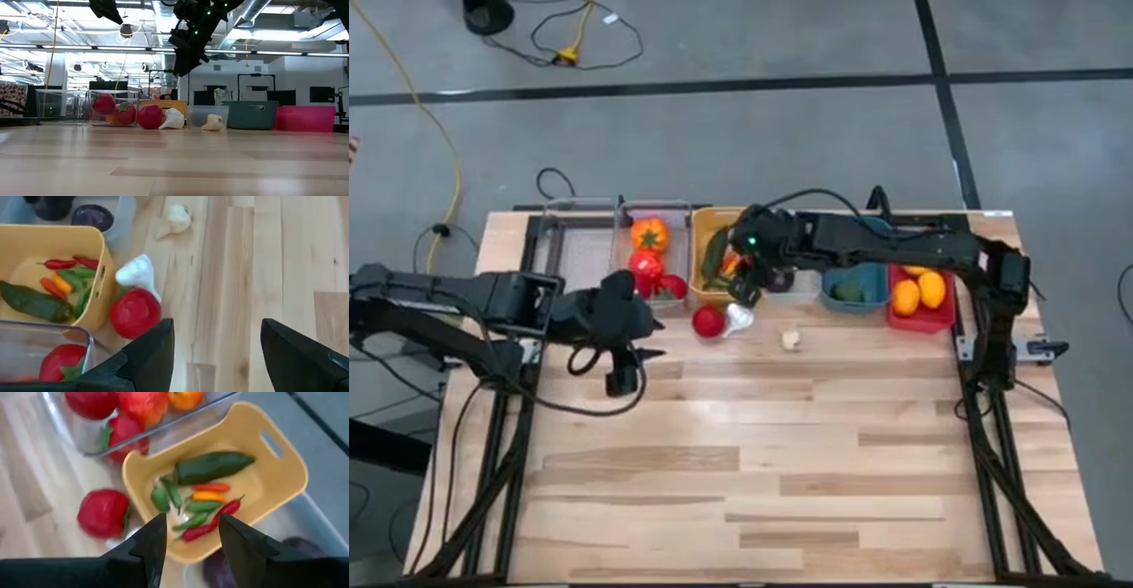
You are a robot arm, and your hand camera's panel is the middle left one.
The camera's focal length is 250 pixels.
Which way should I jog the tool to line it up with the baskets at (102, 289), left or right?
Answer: Left.
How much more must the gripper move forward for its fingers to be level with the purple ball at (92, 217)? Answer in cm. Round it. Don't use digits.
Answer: Thirty centimetres.
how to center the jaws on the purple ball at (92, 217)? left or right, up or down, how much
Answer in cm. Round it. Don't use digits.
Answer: Seventeen centimetres left, three centimetres up.
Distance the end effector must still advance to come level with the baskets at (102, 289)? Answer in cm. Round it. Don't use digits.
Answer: Twenty-two centimetres.
